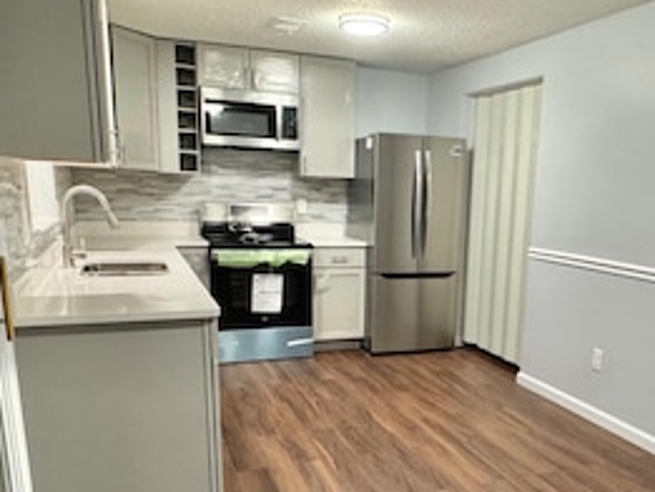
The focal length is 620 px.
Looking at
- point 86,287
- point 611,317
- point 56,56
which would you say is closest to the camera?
point 56,56

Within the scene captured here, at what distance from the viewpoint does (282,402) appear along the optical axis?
3.70 m

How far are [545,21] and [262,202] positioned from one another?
8.66ft

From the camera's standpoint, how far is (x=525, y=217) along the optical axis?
169 inches

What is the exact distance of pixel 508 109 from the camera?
451 cm

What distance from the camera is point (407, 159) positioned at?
4718 mm

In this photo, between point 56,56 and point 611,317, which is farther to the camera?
point 611,317

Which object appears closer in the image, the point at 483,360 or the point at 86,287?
the point at 86,287

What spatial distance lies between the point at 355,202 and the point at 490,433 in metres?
2.63

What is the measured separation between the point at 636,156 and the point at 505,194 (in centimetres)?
148

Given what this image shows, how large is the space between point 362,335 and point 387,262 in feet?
2.16

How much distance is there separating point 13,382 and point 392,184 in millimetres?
3205

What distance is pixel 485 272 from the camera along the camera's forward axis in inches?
186

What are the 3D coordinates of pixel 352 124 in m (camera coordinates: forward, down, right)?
(5.11, -0.91, 0.26)

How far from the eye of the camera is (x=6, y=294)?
1800mm

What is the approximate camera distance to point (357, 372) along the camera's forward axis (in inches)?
171

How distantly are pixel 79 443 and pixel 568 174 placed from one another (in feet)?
9.52

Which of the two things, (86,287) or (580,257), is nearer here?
(86,287)

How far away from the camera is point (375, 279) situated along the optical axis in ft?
15.6

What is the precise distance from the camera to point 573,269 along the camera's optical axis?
138 inches

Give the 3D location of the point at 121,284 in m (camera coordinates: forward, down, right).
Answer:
(2.70, 0.19, -0.81)

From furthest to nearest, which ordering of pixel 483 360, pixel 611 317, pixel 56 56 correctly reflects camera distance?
pixel 483 360 → pixel 611 317 → pixel 56 56

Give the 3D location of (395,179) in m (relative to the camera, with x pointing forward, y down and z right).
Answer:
(4.69, -0.46, 0.55)
